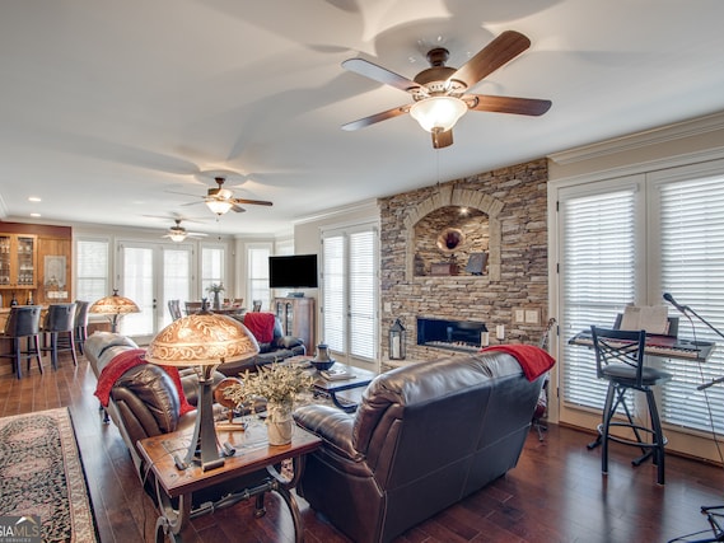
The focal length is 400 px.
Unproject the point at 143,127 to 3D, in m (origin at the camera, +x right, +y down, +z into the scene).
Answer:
(-1.74, -1.14, 3.20)

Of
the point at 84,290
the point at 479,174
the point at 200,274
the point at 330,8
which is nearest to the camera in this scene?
the point at 330,8

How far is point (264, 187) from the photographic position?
527cm

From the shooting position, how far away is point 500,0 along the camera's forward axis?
1787 mm

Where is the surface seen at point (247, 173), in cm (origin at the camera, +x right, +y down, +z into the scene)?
(-130, -111, 455)

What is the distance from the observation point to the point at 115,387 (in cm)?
233

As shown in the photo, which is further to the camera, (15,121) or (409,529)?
(15,121)

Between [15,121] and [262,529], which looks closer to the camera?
[262,529]

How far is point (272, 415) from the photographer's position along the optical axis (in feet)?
6.74

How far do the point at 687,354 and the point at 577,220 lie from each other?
1.60m

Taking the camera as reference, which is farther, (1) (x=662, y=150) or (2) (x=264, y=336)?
(2) (x=264, y=336)

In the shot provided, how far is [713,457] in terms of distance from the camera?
123 inches

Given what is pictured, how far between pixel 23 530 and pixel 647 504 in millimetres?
3680

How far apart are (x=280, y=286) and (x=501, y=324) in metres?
4.83

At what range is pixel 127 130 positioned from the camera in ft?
10.7

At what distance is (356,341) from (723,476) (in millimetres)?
4530

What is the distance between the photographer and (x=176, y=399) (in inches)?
99.6

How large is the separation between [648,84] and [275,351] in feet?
16.7

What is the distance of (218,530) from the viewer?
7.75 ft

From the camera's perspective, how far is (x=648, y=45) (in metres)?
2.14

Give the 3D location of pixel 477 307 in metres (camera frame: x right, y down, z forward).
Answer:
(1.36, 0.42, 4.67)

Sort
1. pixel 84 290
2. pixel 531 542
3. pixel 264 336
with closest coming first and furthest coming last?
pixel 531 542 → pixel 264 336 → pixel 84 290

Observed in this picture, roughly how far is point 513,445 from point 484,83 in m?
2.46
